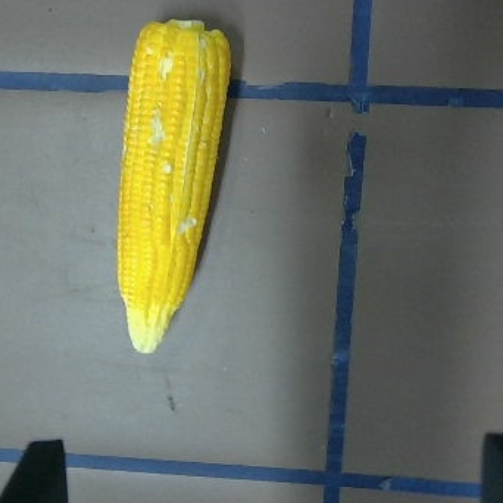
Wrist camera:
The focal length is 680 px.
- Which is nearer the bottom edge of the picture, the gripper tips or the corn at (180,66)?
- The gripper tips are closer to the bottom edge than the corn at (180,66).
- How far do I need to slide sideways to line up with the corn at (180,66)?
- Close to 31 millimeters left.
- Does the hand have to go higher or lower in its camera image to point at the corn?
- That's a move up.
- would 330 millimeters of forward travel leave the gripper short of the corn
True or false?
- False
